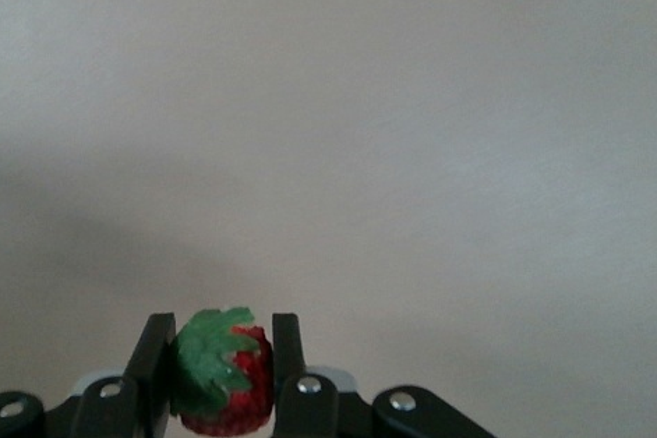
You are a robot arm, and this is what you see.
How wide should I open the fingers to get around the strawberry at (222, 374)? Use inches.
1.0 inches.
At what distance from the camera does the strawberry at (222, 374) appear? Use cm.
12.5 centimetres.
